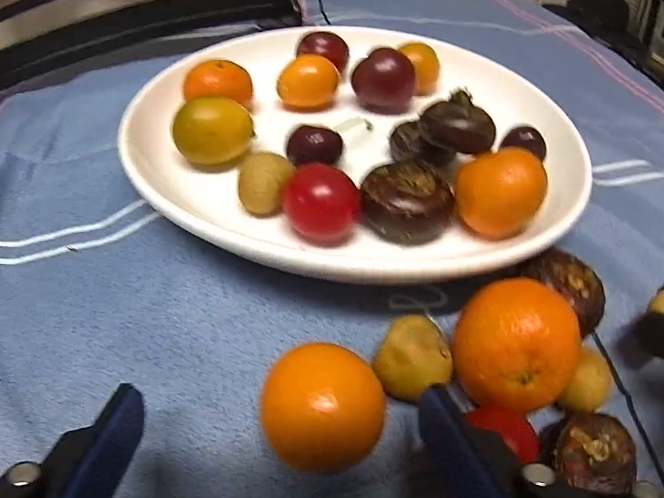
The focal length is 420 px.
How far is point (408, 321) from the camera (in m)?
0.131
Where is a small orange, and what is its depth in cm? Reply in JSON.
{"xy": [322, 408], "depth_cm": 10.3}
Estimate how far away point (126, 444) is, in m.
0.094
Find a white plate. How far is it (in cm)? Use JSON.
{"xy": [565, 215], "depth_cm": 13.7}
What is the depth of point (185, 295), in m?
0.166
